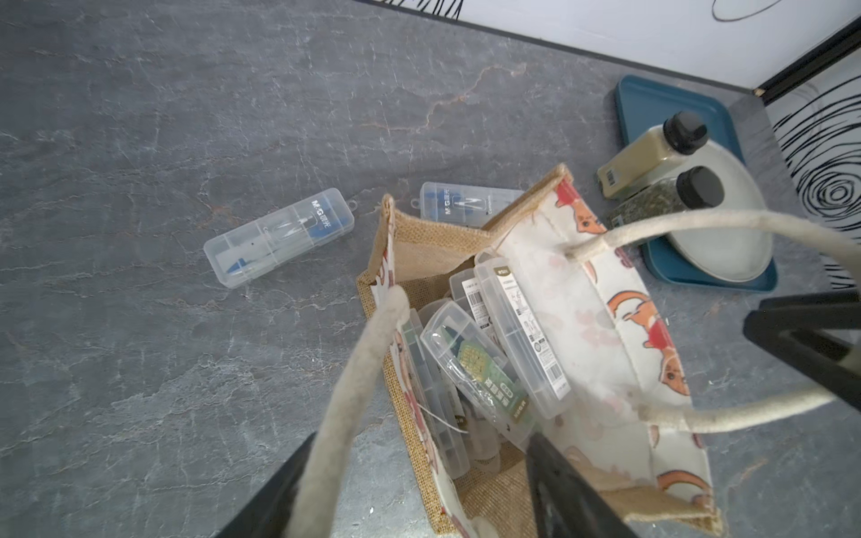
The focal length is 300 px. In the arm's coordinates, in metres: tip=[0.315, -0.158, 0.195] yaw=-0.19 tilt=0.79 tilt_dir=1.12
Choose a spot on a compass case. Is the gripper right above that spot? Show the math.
Compass case: pixel (279, 236)
Where the gripper would land: (374, 394)
Offset right in the picture ≈ -0.094 m
Offset up in the picture ≈ 0.128 m
Picture right, in the arm's axes = (cos(yaw), sin(yaw)) = (cos(-0.19), sin(-0.19)) = (0.982, -0.189)
Picture up, in the arm's axes = (-sin(yaw), cos(yaw)) = (0.189, 0.982)
Move = offset right * picture right + offset up * picture up = -0.094 * (0.982, -0.189) + 0.128 * (0.189, 0.982) = (-0.068, 0.143) m
New position = tip + move = (0.315, -0.158) + (-0.068, 0.143) = (0.247, -0.015) m
Distance to move = sqrt((-0.068)^2 + 0.143^2) = 0.158 m
Lined up (within 0.02 m)? 0.158 >= 0.02, so no
